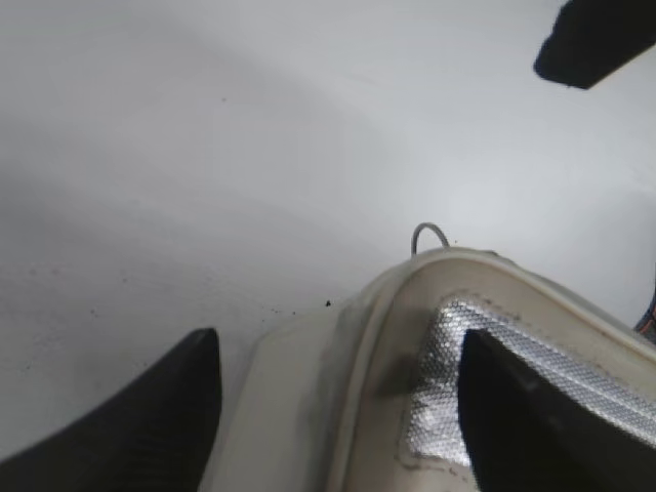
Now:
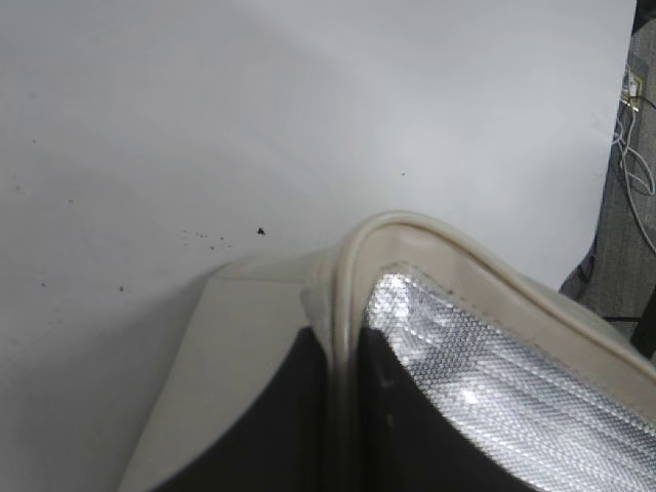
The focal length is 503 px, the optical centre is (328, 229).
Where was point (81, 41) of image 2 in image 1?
[162, 151]
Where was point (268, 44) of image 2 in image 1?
[316, 136]
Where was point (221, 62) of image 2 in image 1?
[278, 155]
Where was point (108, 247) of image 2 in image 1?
[189, 324]
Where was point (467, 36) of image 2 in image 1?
[496, 109]
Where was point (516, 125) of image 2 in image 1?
[552, 184]
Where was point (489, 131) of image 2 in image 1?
[526, 192]
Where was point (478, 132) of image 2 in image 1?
[515, 194]
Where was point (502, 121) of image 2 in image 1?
[538, 182]
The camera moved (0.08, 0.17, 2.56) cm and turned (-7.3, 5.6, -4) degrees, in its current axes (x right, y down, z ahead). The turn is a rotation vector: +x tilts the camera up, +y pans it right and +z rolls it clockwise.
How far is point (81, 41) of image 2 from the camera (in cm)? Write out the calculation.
Match in image 1: (162, 151)
Lens distortion: small
With the camera's turn undone = (162, 151) rotated by (7.3, -5.6, 4) degrees = (108, 65)
Parallax in x = 108 - 81 = 27 px
Pixels from centre = 108 - 328 = -220 px
Depth = (focal length * move right - pixels from centre * move ahead) / parallax = (503 * 0.08 - (-220) * 2.56) / 27 = (40.24 - (-563.2)) / 27 = 603.44 / 27 = 22.3 cm
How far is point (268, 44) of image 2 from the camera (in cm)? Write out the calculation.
Match in image 1: (316, 136)
Lens distortion: small
With the camera's turn undone = (316, 136) rotated by (7.3, -5.6, 4) degrees = (274, 64)
Parallax in y = 64 - 44 = 20 px
Pixels from centre = 64 - 229 = -165 px
Depth = (focal length * move down - pixels from centre * move ahead) / parallax = (503 * 0.17 - (-165) * 2.56) / 20 = (85.51 - (-422.4)) / 20 = 507.91 / 20 = 25.4 cm
